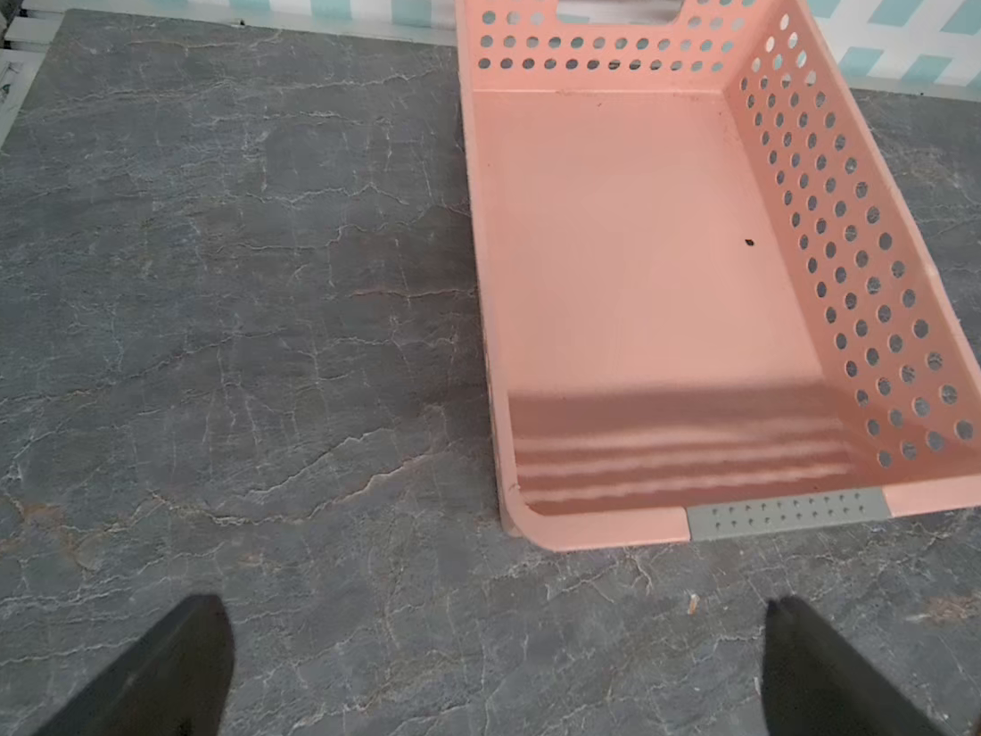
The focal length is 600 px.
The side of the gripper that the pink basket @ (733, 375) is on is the right.
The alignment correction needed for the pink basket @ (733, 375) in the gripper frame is 0.137 m to the right and 0.100 m down.
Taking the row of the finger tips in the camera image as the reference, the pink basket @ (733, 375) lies above it.
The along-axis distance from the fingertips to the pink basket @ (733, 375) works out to 0.215 m.
